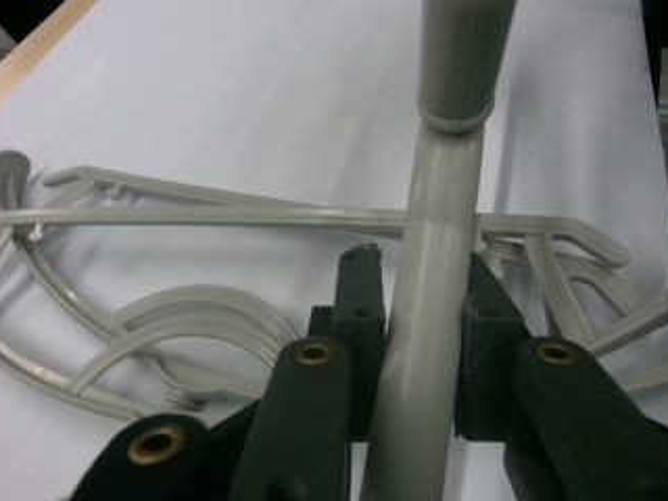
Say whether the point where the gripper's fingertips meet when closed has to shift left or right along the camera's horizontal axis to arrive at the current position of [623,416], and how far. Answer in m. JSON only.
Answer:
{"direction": "right", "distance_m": 0.019}

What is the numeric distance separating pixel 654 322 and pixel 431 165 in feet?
0.408

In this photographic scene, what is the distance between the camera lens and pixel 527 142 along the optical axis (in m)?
0.254

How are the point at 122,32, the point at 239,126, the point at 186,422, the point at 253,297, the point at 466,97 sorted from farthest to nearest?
the point at 122,32
the point at 239,126
the point at 253,297
the point at 466,97
the point at 186,422

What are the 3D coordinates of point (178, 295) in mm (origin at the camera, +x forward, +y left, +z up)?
(237, 78, -23)

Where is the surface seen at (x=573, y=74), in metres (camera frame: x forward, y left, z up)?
(0.277, -0.153, 0.113)

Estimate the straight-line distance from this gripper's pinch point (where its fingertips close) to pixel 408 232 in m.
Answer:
0.023

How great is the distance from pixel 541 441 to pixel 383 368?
29 mm

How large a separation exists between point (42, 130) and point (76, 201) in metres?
0.097

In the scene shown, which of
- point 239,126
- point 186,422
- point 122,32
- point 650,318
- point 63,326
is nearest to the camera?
point 186,422

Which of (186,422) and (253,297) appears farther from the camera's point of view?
(253,297)

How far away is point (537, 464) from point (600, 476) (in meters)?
0.019

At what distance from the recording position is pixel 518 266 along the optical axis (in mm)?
194

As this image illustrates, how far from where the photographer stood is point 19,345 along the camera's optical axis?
0.252 meters

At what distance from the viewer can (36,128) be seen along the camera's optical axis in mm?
362

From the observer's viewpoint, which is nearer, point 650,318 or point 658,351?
point 650,318

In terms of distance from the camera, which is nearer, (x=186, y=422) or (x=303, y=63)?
(x=186, y=422)

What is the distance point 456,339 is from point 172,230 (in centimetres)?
22.7

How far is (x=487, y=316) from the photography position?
0.254ft

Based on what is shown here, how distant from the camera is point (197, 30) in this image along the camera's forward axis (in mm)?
399

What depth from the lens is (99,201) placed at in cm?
30.3

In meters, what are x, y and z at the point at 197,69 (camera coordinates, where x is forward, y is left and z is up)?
(0.365, 0.107, 0.142)

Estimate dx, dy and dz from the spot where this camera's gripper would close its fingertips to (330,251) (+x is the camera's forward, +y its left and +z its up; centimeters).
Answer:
(13.0, 2.0, 0.7)

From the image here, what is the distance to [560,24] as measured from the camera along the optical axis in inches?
12.08

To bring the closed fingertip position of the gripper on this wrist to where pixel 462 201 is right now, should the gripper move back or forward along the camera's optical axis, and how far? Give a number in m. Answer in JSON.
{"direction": "back", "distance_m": 0.021}

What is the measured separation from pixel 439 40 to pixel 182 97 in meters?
0.312

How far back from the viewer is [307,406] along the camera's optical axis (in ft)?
0.201
